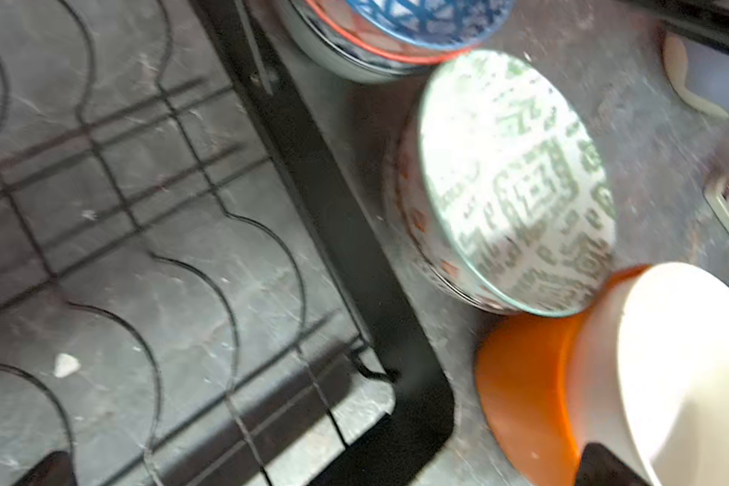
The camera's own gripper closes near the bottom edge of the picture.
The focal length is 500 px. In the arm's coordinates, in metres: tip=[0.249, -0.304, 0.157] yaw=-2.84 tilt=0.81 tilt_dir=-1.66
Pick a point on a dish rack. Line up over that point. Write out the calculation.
Dish rack: at (390, 302)
Spot straight below the gripper: (200, 397)
Offset right in the image ≈ 0.069 m
Offset up in the image ≈ 0.037 m
Image right, in the arm's axes = (cos(yaw), sin(yaw)) = (cos(-2.84), sin(-2.84)) = (-0.955, -0.297)
Image up, in the arm's axes = (-sin(yaw), cos(yaw)) = (0.297, -0.955)
Move = offset right × image right + offset up × image up = 0.069 × (-0.955, -0.297) + 0.037 × (0.297, -0.955) = (-0.055, -0.056) m
Target = tip + move = (0.249, -0.304) + (-0.055, -0.056) = (0.194, -0.360) m
Distance to move = √((-0.055)² + (-0.056)²) = 0.078 m
Lined up already (within 0.02 m)? 0.078 ≥ 0.02, so no
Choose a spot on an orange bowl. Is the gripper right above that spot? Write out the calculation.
Orange bowl: at (522, 395)
Spot straight below the gripper: (200, 397)
Offset right in the image ≈ 0.146 m
Offset up in the image ≈ -0.002 m
Image right, in the arm's axes = (cos(yaw), sin(yaw)) = (cos(-2.84), sin(-2.84)) = (-0.955, -0.297)
Image up, in the arm's axes = (-sin(yaw), cos(yaw)) = (0.297, -0.955)
Move = offset right × image right + offset up × image up = 0.146 × (-0.955, -0.297) + (-0.002) × (0.297, -0.955) = (-0.140, -0.041) m
Target = tip + move = (0.249, -0.304) + (-0.140, -0.041) = (0.109, -0.345) m
Distance to move = √((-0.140)² + (-0.041)²) = 0.146 m
Lined up (within 0.02 m)? 0.146 ≥ 0.02, so no
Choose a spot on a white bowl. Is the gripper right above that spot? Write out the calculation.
White bowl: at (701, 410)
Spot straight below the gripper: (200, 397)
Offset right in the image ≈ 0.236 m
Offset up in the image ≈ -0.011 m
Image right, in the arm's axes = (cos(yaw), sin(yaw)) = (cos(-2.84), sin(-2.84)) = (-0.955, -0.297)
Image up, in the arm's axes = (-sin(yaw), cos(yaw)) = (0.297, -0.955)
Move = offset right × image right + offset up × image up = 0.236 × (-0.955, -0.297) + (-0.011) × (0.297, -0.955) = (-0.229, -0.060) m
Target = tip + move = (0.249, -0.304) + (-0.229, -0.060) = (0.020, -0.364) m
Distance to move = √((-0.229)² + (-0.060)²) = 0.237 m
Lined up (within 0.02 m)? 0.237 ≥ 0.02, so no
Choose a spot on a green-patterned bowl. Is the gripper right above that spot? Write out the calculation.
Green-patterned bowl: at (515, 177)
Spot straight below the gripper: (200, 397)
Offset right in the image ≈ 0.158 m
Offset up in the image ≈ 0.102 m
Image right, in the arm's axes = (cos(yaw), sin(yaw)) = (cos(-2.84), sin(-2.84)) = (-0.955, -0.297)
Image up, in the arm's axes = (-sin(yaw), cos(yaw)) = (0.297, -0.955)
Move = offset right × image right + offset up × image up = 0.158 × (-0.955, -0.297) + 0.102 × (0.297, -0.955) = (-0.121, -0.144) m
Target = tip + move = (0.249, -0.304) + (-0.121, -0.144) = (0.128, -0.448) m
Distance to move = √((-0.121)² + (-0.144)²) = 0.188 m
Lined up (within 0.02 m)? 0.188 ≥ 0.02, so no
